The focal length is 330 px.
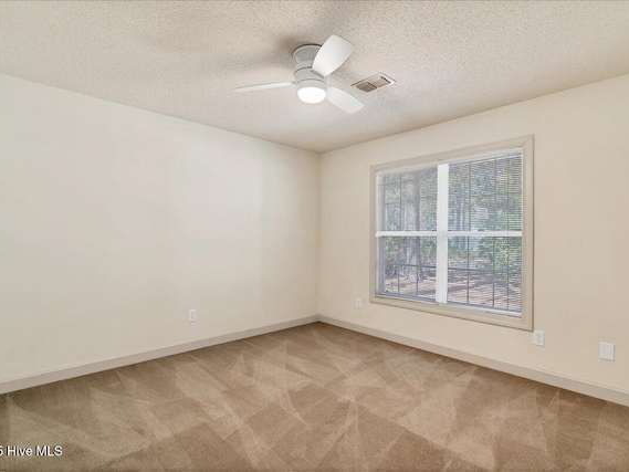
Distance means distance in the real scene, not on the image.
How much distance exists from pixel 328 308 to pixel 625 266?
10.9 feet

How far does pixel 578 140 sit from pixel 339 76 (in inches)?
80.6

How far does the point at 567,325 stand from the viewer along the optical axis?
111 inches

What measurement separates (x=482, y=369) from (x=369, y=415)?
1.47 m

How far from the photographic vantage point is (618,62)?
2383mm

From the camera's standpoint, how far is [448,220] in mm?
3660

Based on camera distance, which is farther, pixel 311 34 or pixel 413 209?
pixel 413 209

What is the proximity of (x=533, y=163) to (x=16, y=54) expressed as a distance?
4.16 m

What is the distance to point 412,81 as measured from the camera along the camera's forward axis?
270 cm

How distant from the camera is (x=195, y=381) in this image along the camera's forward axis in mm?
2891

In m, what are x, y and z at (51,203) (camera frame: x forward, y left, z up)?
(2.87, 2.25, 0.28)

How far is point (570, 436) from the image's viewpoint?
2121 millimetres

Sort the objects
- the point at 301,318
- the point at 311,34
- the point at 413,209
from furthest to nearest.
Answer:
the point at 301,318 > the point at 413,209 > the point at 311,34

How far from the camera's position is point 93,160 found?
10.1 ft

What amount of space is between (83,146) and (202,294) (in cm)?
187

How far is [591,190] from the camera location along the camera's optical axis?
2.70 m

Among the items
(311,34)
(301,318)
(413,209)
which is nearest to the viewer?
(311,34)

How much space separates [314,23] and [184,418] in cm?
269

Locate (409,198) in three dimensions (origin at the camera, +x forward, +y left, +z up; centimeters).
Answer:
(404, -115, 45)

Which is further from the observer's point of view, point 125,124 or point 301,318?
point 301,318

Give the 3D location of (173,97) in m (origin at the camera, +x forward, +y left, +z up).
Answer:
(3.07, 1.29, 1.27)

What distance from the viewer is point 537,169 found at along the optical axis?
298 centimetres

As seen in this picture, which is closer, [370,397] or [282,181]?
[370,397]
